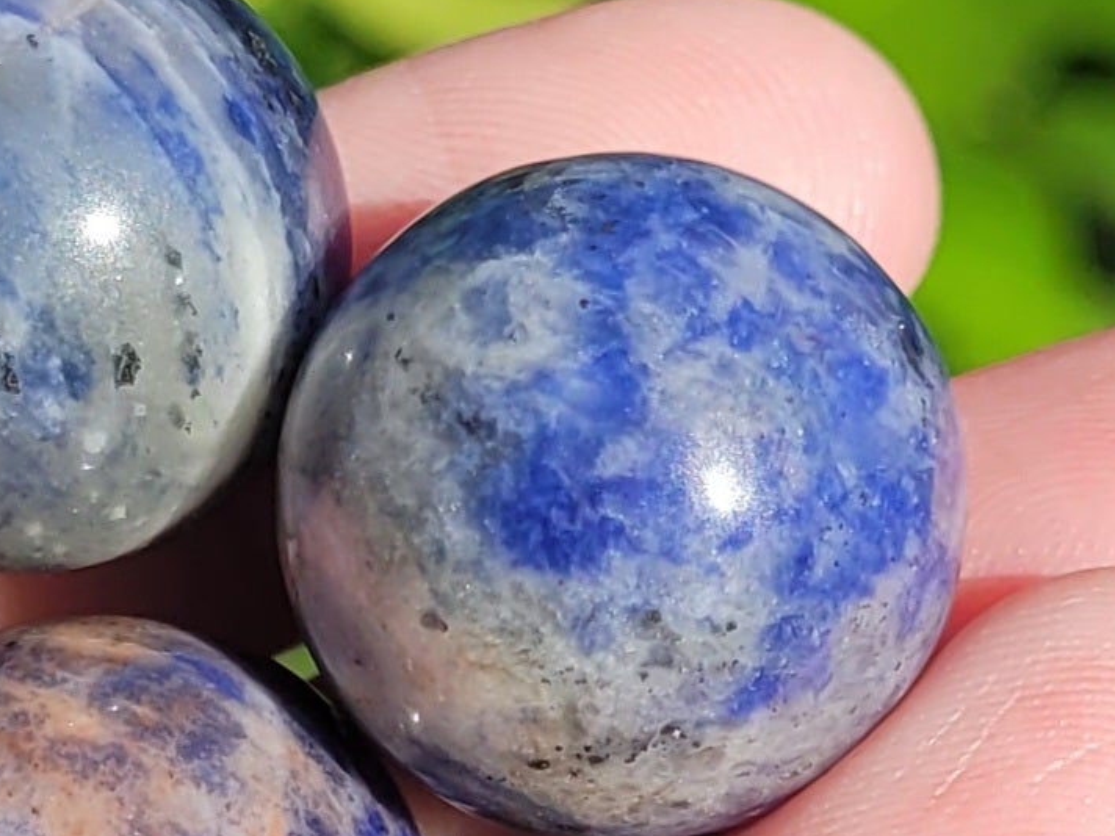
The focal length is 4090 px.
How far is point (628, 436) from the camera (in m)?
0.12
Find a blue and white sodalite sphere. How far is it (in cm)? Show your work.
Location: (624, 498)
Edges: (370, 731), (871, 265)
Size in pixels = sqrt((871 - 370)^2 + (731 - 265)^2) = 684 px
Physical size ≈ 2.1 cm
Depth = focal length * physical size / size in pixels = 4090 * 2.1 / 684 = 12.6 cm
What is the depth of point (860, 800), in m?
0.13
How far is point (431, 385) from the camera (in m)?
0.12
